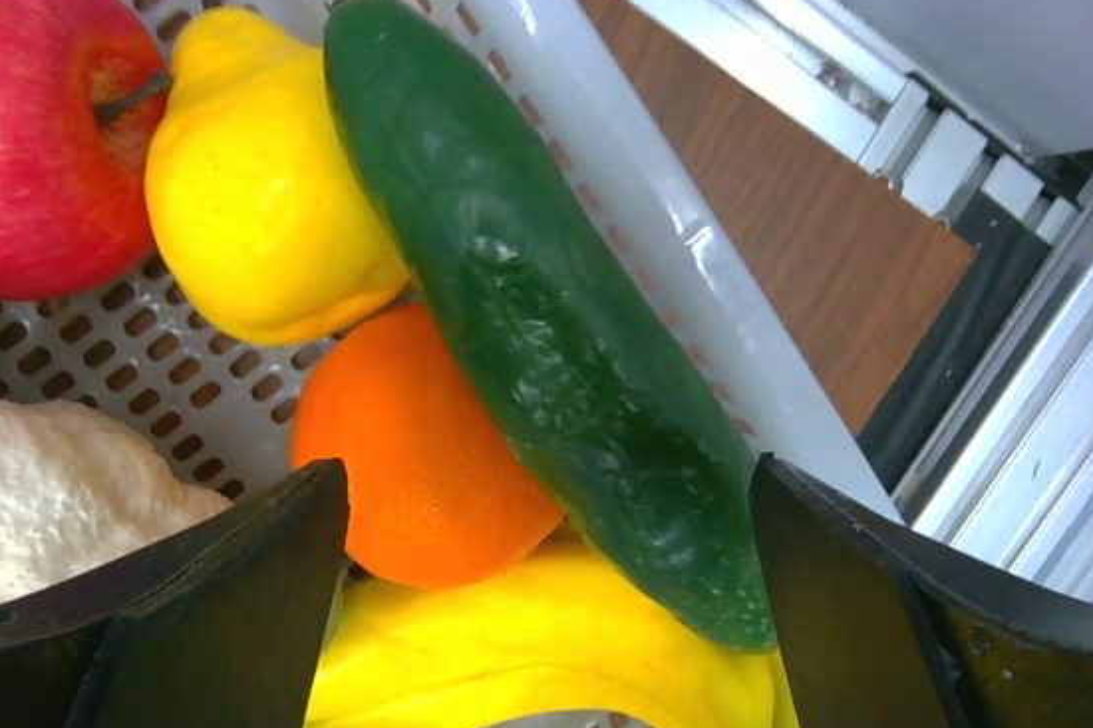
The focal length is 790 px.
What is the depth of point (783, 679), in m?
0.192
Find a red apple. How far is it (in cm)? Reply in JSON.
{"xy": [10, 112], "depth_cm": 15.2}
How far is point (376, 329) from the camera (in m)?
0.195
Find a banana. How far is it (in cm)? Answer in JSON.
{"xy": [559, 669], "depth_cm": 22.6}
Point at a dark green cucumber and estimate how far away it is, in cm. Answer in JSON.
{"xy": [539, 390], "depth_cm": 14.7}
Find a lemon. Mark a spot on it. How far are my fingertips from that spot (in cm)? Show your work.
Where the fingertips would meet: pixel (547, 476), depth: about 14.9 cm
Lemon: pixel (259, 191), depth: about 15.6 cm
Forward = object depth - fingertip depth = 15.6 - 14.9 = 0.7 cm
Right of the fingertips: about -5.8 cm
Down from the fingertips: about -5.6 cm
Distance = sqrt(forward^2 + right^2 + down^2) = sqrt(0.7^2 + (-5.8)^2 + (-5.6)^2) = 8.1 cm
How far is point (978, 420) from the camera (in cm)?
29.1
